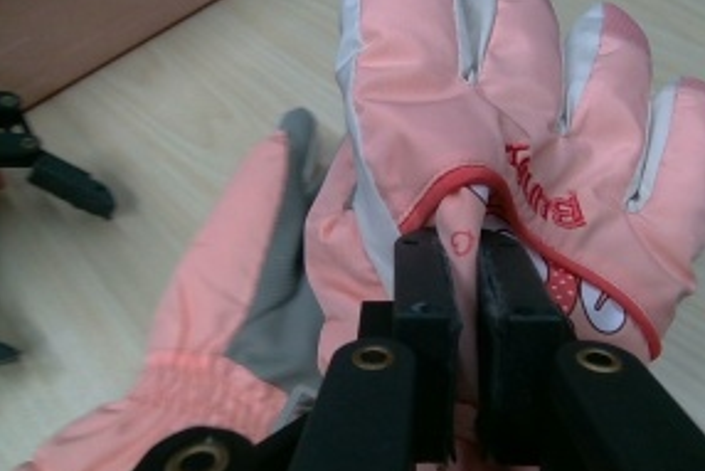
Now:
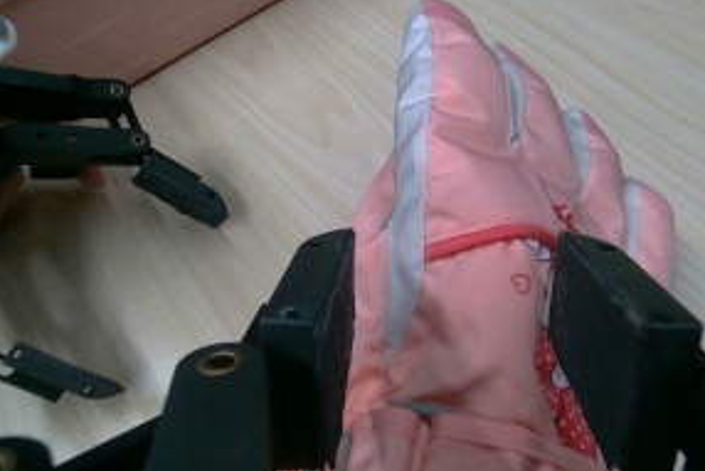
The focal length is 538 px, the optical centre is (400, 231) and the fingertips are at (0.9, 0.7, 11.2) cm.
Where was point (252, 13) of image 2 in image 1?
[146, 38]
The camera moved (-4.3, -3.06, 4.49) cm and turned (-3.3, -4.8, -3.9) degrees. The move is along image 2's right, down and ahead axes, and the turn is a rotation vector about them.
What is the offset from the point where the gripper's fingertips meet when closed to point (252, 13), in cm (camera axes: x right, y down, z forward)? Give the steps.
Same point in image 1: (146, 38)
Lens distortion: small
With the camera's turn undone = (146, 38) rotated by (3.3, 4.8, 3.9) degrees = (208, -6)
Shift in x = 208 - 252 = -44 px
Pixels from centre = 208 - 400 = -192 px
Depth = (focal length * move right - pixels from centre * move ahead) / shift = (538 * (-4.3) - (-192) * 4.49) / (-44) = (-2313.4 - (-862.08)) / (-44) = -1451.32 / (-44) = 33.0 cm
Right of the camera ~ -9.2 cm
Down from the camera ~ -13.5 cm
From the fingertips = (right, down, depth) - fingertips = (-9.2, -13.5, 33.0) - (0.9, 0.7, 11.2) = (-10.1, -14.2, 21.8) cm
Would the fingertips close on that exact spot? no
